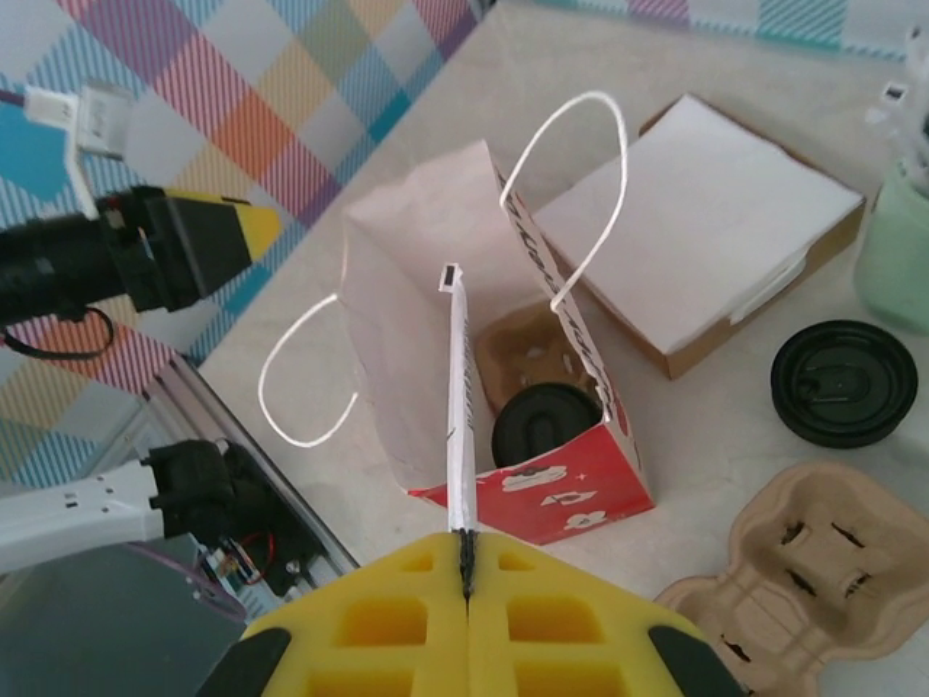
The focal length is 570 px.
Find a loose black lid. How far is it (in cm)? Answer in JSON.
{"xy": [842, 381], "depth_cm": 42.5}
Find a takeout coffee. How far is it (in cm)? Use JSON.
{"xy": [546, 423], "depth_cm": 42.2}
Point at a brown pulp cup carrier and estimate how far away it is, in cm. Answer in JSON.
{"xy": [791, 581], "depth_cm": 37.9}
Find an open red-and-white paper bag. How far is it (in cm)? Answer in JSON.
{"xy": [572, 478], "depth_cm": 34.5}
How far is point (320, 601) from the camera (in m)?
0.069
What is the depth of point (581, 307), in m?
0.591
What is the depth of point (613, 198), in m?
0.553
